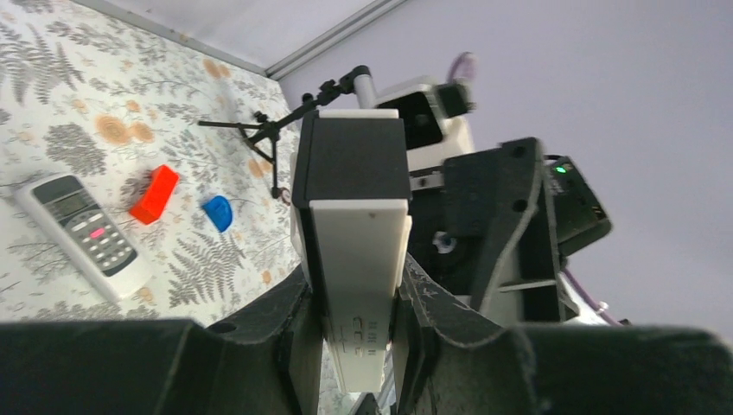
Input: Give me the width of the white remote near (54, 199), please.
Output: 5.0 cm
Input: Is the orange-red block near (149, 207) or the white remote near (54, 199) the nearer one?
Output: the white remote
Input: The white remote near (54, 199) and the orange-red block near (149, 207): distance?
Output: 9.0 cm
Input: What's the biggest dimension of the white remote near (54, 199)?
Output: 13.2 cm
